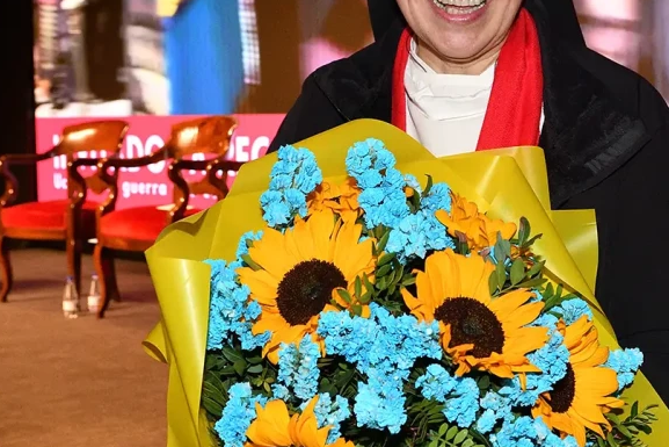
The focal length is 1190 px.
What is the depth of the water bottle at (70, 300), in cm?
693.8
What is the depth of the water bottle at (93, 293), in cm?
702.3
